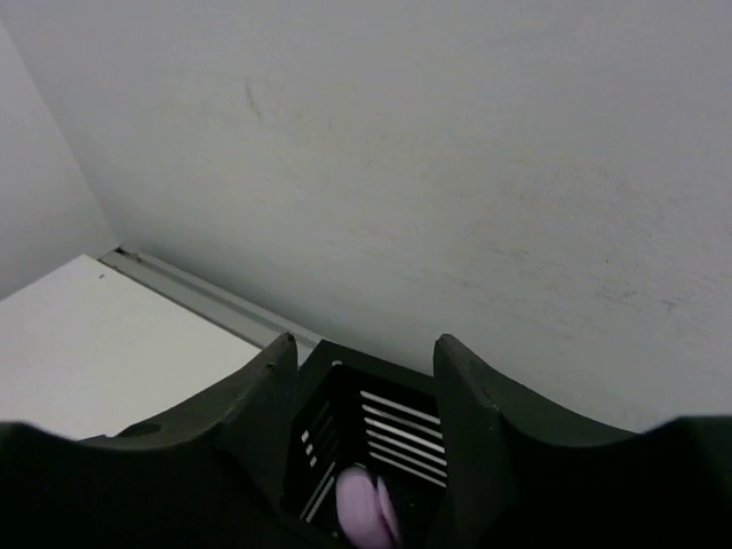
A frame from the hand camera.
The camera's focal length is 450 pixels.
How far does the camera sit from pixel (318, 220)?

It's about 15.3 inches away.

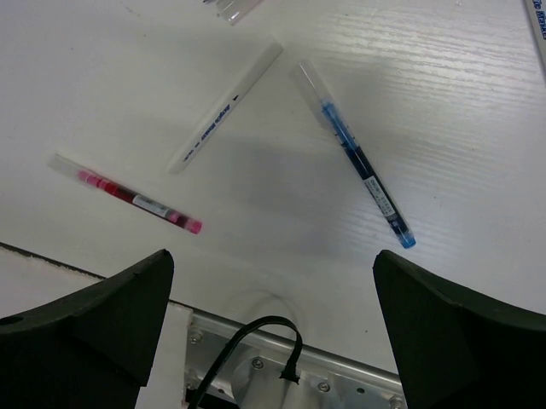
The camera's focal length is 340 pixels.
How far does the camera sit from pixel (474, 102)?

It's about 7.7 inches away.

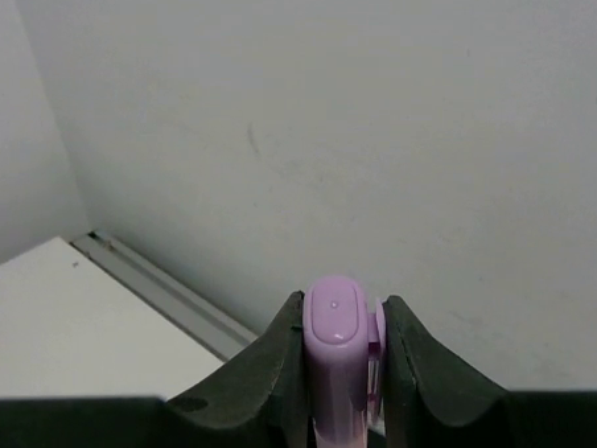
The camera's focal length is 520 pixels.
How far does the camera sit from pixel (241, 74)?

It's about 16.8 inches away.

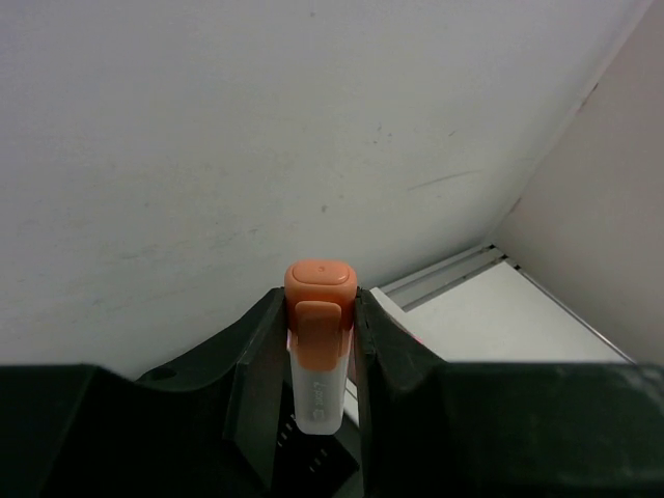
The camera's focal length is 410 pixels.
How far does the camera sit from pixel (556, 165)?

It's about 27.6 inches away.

